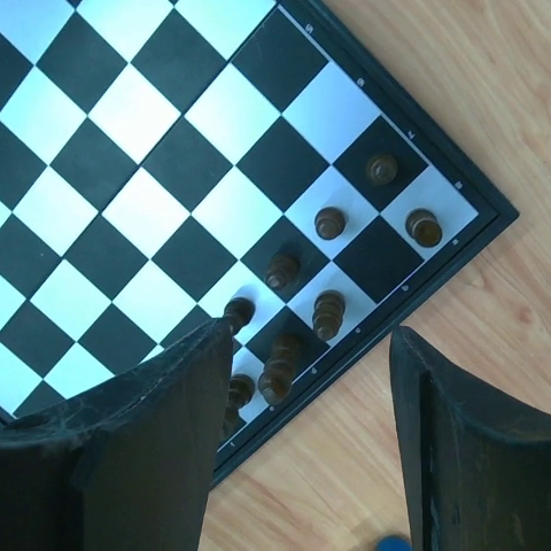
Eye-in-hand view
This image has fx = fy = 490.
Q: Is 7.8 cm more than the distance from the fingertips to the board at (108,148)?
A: nope
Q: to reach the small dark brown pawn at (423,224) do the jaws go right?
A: yep
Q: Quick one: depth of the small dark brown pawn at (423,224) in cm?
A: 22.6 cm
